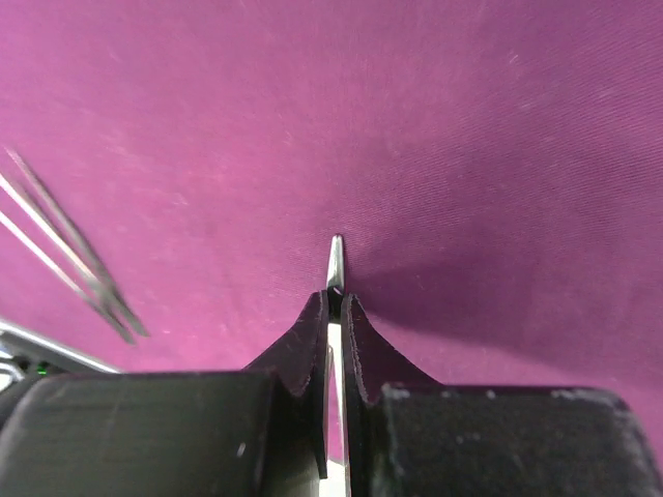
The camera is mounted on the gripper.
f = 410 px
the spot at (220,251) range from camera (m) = 0.17
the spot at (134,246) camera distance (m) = 0.20
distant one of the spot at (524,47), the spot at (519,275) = spot at (519,275)
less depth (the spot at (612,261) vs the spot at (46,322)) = spot at (612,261)
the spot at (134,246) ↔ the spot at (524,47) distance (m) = 0.19
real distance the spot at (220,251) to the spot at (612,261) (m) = 0.14
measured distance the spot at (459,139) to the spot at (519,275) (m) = 0.04
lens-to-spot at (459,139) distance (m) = 0.10
